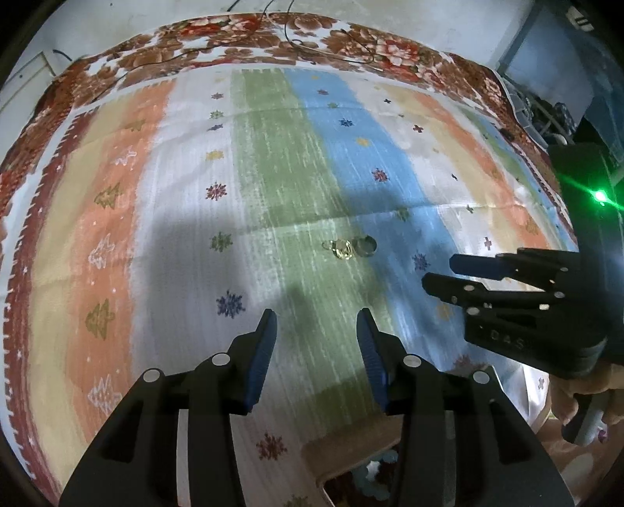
**I need to know which of the spot at column 306, row 316 and the spot at column 257, row 439 is farther from the camera.**
The spot at column 306, row 316

**What's the z-distance of the spot at column 203, row 217 from the camera (centimetres)?**
20.6 cm

**In the actual world, the spot at column 203, row 217 is how far from the spot at column 257, row 439 (centimetres)?**
19.6 cm

**camera to the spot at column 142, row 294 distance pls
Measure in centimetres.**
16.1 cm

**Could you check which is nearer to the camera, the spot at column 501, row 240 or the spot at column 443, row 80?**
The spot at column 501, row 240

